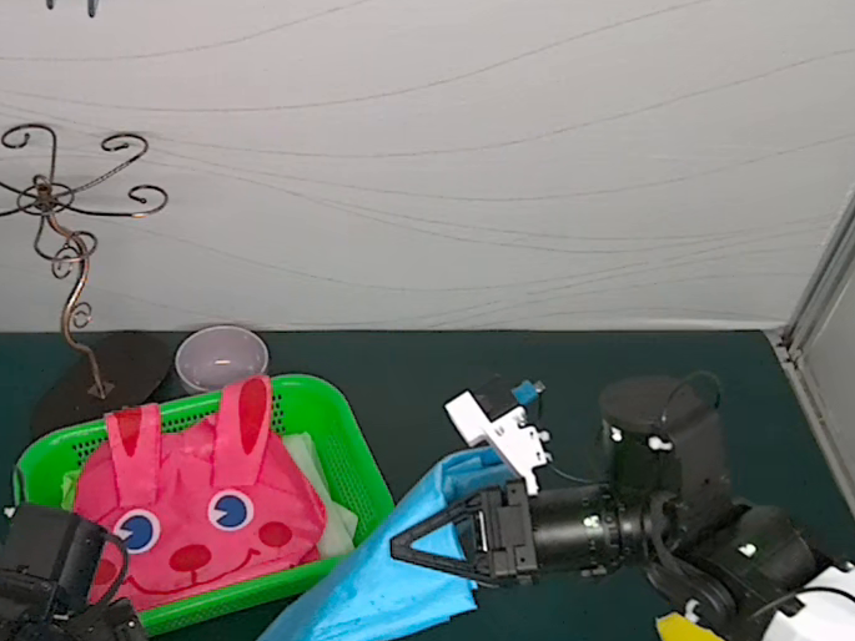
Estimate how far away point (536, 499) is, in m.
0.62
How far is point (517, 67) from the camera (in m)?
0.98
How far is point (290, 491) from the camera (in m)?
1.00
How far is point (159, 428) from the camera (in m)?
1.02
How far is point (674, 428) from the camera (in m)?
0.54
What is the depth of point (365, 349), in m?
1.15
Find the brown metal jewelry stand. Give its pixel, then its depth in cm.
(51, 205), 92.3 cm
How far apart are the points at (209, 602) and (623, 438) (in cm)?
45.4
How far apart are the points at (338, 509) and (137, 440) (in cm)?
23.4
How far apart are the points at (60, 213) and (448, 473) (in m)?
0.50
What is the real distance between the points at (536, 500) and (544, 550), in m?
0.04
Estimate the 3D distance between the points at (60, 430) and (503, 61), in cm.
62.4
